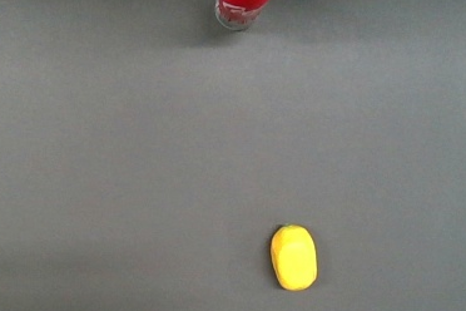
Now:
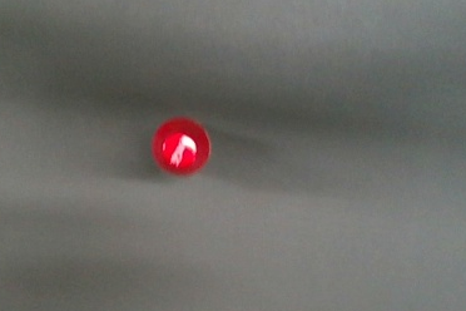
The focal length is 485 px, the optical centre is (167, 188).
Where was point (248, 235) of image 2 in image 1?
[308, 86]
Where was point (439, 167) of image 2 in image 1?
out of view
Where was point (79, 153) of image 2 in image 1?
[143, 28]
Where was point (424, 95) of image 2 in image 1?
out of view
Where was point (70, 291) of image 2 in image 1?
[148, 160]
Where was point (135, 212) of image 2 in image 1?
[201, 78]
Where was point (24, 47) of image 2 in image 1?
out of view
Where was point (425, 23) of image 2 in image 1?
out of view
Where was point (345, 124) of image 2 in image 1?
out of view
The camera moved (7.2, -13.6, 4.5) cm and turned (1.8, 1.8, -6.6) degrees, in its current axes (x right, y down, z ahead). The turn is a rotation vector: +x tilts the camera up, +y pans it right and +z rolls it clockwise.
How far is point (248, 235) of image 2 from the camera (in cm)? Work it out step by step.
In image 1: (308, 86)
Lens distortion: small
With the camera's turn undone = (308, 86) rotated by (-1.8, -1.8, 6.6) degrees = (301, 118)
Shift in y = 118 - 235 = -117 px
Pixels from centre = 118 - 188 = -70 px
Depth = (focal length × move down - pixels from centre × move ahead) / shift = (485 × (-13.6) - (-70) × 4.5) / (-117) = (-6596 - (-315)) / (-117) = -6281 / (-117) = 53.7 cm
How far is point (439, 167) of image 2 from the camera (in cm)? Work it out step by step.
In image 1: out of view, so can't triangulate
Estimated depth ≈ 52.4 cm
